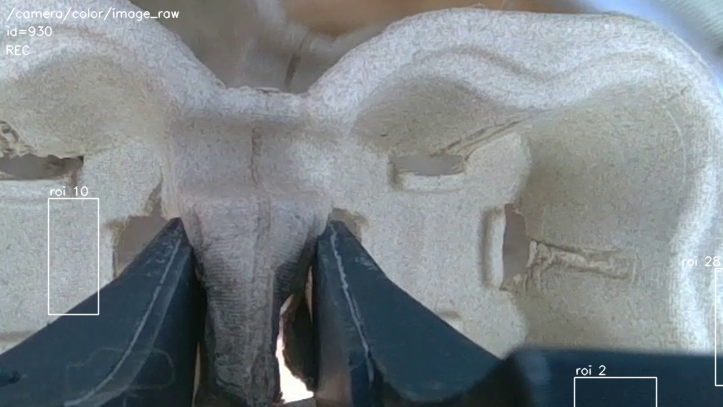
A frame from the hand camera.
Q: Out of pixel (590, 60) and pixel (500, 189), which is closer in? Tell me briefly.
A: The closer one is pixel (590, 60).
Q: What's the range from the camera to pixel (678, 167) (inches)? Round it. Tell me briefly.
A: Approximately 6 inches.
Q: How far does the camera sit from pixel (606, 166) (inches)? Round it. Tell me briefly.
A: About 7 inches from the camera.
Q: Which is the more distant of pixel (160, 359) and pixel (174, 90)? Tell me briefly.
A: Pixel (174, 90) sits farther back.
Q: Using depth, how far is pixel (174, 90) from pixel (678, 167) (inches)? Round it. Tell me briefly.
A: About 4 inches.
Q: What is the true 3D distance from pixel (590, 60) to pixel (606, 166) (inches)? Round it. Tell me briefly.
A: I'd say 1 inch.
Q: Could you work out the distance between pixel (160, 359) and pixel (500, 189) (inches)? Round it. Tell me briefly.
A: Approximately 4 inches.
